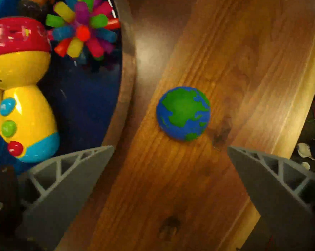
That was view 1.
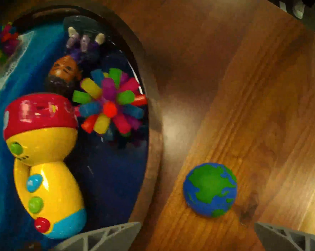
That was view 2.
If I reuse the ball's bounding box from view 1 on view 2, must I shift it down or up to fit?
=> down
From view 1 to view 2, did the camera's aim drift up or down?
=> up
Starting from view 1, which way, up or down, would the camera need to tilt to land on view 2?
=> up
